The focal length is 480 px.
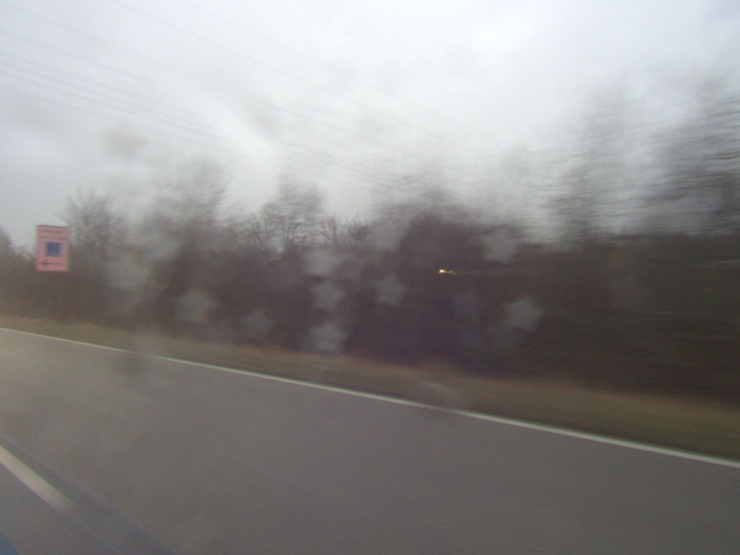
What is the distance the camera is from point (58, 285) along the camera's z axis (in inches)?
1132

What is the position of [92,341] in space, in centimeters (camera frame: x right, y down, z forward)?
(-832, 187, 1424)

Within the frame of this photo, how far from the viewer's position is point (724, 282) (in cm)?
840

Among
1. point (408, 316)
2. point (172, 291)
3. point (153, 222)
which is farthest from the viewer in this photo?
point (153, 222)

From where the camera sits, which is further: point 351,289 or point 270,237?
point 270,237

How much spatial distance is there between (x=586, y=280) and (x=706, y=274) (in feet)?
7.23

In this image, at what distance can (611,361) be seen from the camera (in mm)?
8798

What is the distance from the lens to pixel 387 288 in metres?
13.0

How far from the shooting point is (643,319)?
29.0 feet

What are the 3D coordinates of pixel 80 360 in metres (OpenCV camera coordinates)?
(-6.29, 1.75, 10.31)

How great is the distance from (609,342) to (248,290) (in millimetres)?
11349

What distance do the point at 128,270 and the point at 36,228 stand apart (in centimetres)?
406

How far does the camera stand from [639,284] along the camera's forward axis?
9.21m

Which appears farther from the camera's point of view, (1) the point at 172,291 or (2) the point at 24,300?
(2) the point at 24,300

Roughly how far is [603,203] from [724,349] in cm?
493

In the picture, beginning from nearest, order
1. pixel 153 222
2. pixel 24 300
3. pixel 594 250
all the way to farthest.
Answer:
1. pixel 594 250
2. pixel 153 222
3. pixel 24 300

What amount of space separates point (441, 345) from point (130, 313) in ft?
49.3

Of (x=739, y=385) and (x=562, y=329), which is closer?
(x=739, y=385)

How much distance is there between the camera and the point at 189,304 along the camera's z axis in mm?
18437

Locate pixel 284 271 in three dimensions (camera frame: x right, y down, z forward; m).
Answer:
(-3.09, -0.22, 17.27)

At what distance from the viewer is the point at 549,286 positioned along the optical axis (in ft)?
31.6

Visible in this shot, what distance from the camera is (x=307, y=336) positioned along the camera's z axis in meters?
15.6

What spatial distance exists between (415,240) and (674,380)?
23.8ft
